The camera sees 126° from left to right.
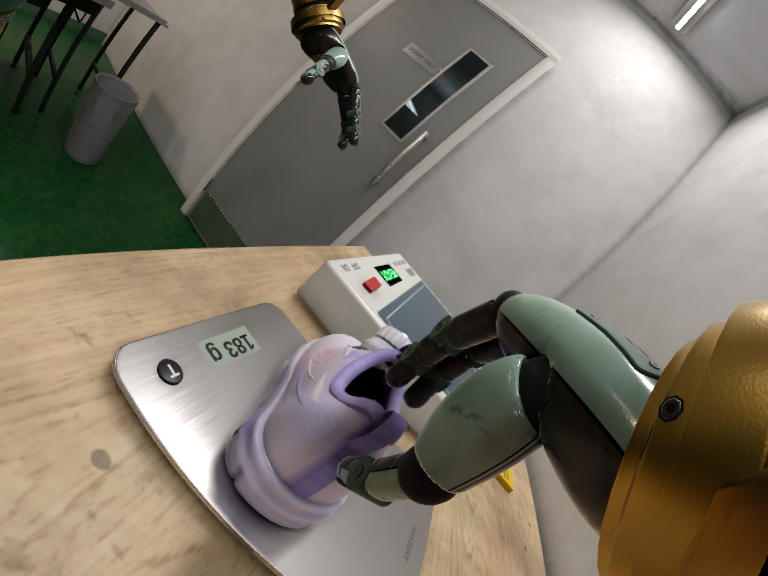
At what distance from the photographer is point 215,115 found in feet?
6.057

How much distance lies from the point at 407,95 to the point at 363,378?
1.528m

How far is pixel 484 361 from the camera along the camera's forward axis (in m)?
0.149

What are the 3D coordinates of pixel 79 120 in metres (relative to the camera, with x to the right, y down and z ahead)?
(-1.503, -0.827, 1.123)

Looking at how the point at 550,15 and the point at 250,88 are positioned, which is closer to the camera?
the point at 550,15

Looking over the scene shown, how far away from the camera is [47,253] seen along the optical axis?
87.2 cm

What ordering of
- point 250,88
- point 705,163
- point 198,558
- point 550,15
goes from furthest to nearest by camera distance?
point 250,88 → point 550,15 → point 705,163 → point 198,558

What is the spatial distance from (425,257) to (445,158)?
0.489 meters

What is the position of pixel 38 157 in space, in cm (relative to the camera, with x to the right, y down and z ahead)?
(-163.6, -61.8, 99.5)

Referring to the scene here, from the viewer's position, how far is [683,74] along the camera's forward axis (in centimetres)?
118.3

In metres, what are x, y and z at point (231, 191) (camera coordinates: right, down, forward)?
(-0.836, -0.529, 1.748)

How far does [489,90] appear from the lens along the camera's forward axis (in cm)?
138.9

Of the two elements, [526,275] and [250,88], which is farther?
[250,88]

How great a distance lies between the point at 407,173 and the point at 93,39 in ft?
11.959

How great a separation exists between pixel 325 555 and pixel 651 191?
1.919 meters

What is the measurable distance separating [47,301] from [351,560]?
25.2 cm

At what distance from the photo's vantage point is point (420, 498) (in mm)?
81

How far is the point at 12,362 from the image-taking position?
0.342 feet

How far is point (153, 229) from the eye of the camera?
1.515 meters

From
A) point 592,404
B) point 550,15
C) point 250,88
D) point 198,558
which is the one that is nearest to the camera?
point 592,404

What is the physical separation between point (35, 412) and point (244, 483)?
0.388ft

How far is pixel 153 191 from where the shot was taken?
66.81 inches
